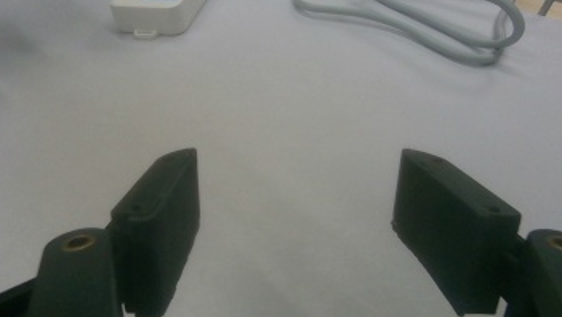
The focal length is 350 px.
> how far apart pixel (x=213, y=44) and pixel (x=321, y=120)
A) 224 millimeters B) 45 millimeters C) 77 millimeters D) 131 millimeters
D)
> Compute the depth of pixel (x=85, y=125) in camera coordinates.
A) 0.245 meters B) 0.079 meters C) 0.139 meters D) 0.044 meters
A)
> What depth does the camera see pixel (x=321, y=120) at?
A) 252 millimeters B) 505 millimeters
A)
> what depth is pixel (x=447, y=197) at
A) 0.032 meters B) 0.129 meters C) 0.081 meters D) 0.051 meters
C)
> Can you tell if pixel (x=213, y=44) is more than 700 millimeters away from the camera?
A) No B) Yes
A)
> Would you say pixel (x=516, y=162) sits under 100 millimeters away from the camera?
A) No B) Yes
A)
